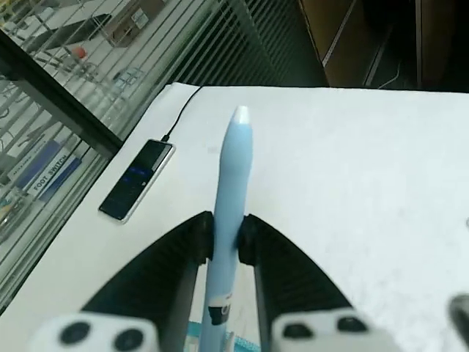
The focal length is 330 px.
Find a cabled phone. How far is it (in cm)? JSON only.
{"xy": [138, 180], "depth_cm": 61.1}
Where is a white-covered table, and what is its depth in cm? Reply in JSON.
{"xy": [366, 160], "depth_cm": 43.8}
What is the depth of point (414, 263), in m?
0.346
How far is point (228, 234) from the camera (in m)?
0.120
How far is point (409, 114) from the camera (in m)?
0.450
